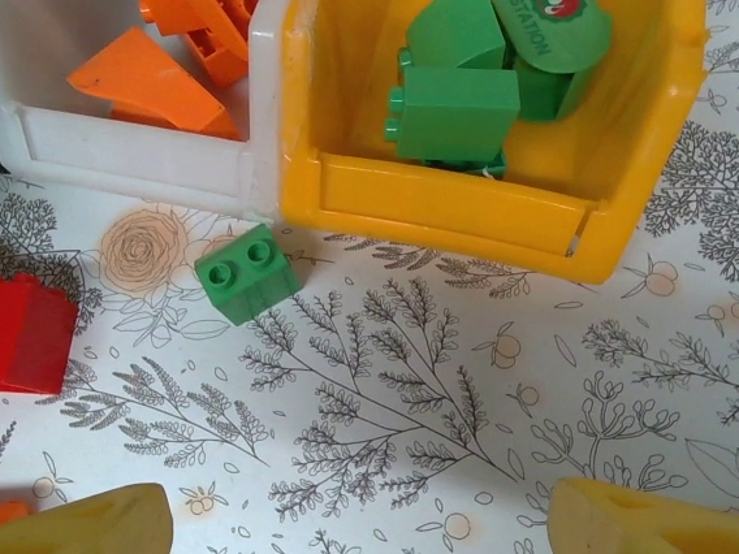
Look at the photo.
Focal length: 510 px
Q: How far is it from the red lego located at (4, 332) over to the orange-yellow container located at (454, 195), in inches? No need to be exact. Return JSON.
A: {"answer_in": 7}
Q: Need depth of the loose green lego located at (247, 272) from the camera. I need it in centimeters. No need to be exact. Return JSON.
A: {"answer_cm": 19}
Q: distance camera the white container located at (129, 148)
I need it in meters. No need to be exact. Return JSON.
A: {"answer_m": 0.19}
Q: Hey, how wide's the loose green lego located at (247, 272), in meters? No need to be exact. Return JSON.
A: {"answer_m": 0.03}
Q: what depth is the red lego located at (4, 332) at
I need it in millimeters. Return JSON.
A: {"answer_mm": 185}
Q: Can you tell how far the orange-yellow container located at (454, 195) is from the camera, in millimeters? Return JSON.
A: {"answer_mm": 174}
